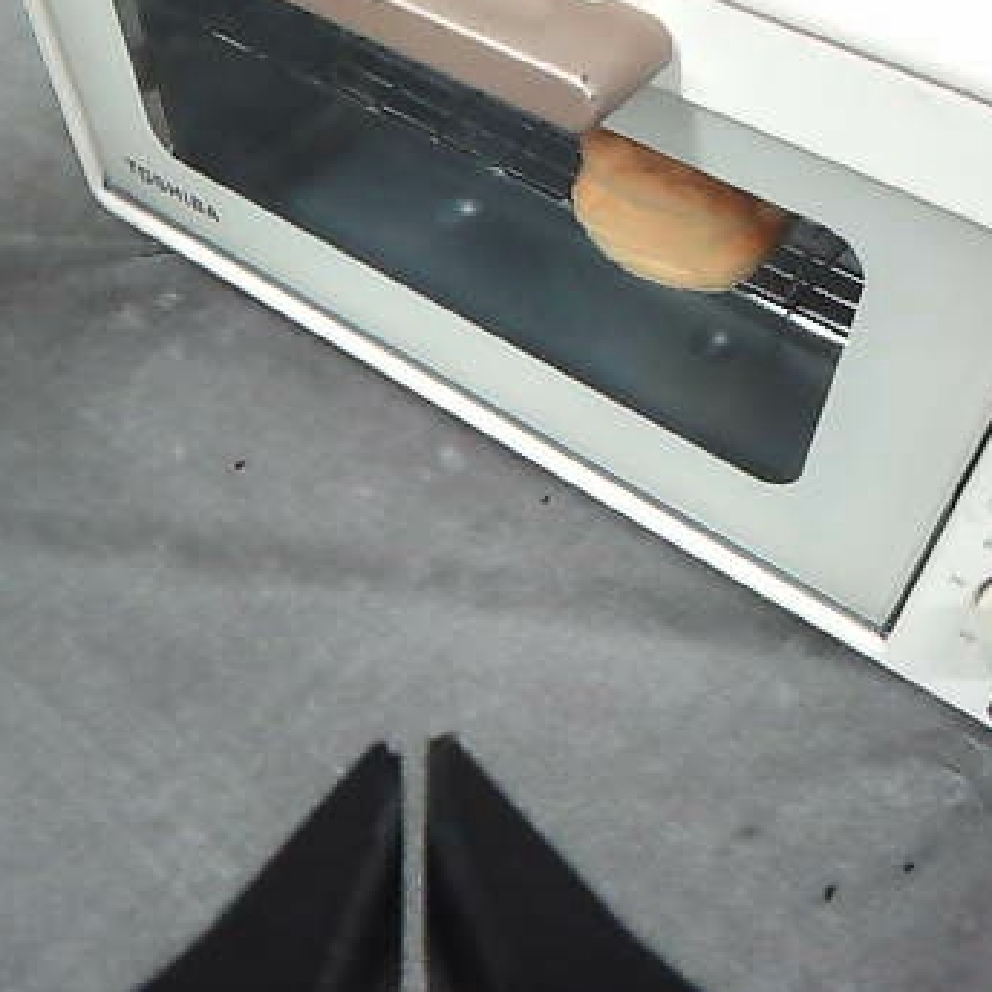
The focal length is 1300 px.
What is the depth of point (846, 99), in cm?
22.5
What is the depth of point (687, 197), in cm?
30.7
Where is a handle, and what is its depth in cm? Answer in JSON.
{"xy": [546, 50], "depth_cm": 23.2}
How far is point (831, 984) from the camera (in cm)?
32.2
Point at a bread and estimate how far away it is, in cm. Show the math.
Location: (661, 217)
Edges: (573, 179), (757, 263)
Apparent size = √((757 − 573)² + (263 − 179)²) = 202 px
Physical size ≈ 5.0 cm
Depth = focal length × physical size / apparent size = 1300 × 5.0 / 202 = 32.2 cm
